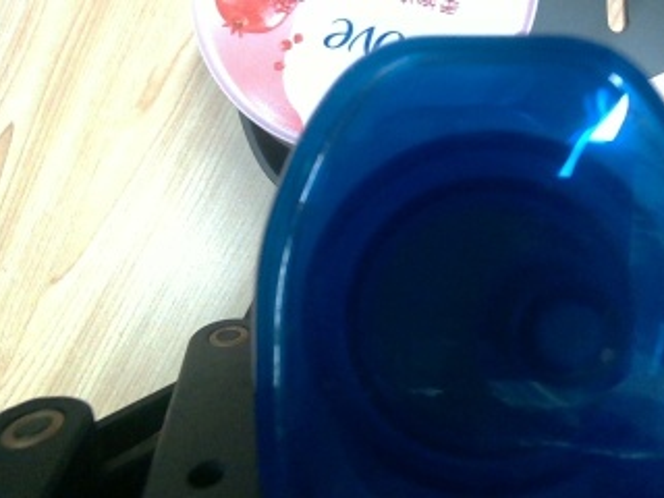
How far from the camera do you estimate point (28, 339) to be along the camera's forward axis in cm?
22.5

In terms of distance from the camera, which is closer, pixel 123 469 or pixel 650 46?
pixel 123 469

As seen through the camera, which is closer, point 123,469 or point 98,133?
point 123,469

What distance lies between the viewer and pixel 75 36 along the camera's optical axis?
215mm

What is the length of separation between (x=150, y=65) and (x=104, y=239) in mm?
82

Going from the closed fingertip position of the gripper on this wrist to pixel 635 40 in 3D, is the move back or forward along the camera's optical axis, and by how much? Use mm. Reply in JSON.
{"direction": "forward", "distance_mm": 61}

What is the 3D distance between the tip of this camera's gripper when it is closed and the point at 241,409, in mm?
59

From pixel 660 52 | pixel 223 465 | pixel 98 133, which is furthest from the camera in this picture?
pixel 98 133

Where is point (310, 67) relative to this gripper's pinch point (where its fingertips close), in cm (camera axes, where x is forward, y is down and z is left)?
(1.2, -5.7, 2.5)

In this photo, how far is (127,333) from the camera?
217mm

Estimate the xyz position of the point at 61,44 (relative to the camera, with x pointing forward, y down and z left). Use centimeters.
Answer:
(21.6, -9.4, 12.3)

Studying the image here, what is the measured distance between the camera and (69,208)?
0.219 meters

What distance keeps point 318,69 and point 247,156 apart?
0.287 feet

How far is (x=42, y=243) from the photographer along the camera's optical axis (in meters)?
0.222

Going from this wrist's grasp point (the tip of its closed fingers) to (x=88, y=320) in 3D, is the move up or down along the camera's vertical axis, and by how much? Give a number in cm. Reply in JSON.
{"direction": "down", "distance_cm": 2.6}

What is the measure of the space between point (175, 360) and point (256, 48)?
0.147m

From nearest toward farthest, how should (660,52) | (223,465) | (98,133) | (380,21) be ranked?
(223,465)
(380,21)
(660,52)
(98,133)

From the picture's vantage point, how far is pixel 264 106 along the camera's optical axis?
0.416ft

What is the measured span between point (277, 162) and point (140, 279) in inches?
3.85

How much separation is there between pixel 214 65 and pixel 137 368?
15.0 centimetres

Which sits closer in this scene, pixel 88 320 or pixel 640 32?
pixel 640 32

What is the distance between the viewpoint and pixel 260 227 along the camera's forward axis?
20.5cm

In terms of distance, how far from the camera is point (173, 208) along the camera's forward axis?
211 millimetres

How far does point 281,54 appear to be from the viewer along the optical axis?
0.125 m

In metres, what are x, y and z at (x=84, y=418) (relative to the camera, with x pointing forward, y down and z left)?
(0.064, 0.023, 0.033)

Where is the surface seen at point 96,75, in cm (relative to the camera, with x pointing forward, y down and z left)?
(21.4, -7.9, 10.7)

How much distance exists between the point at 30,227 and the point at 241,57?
156 mm
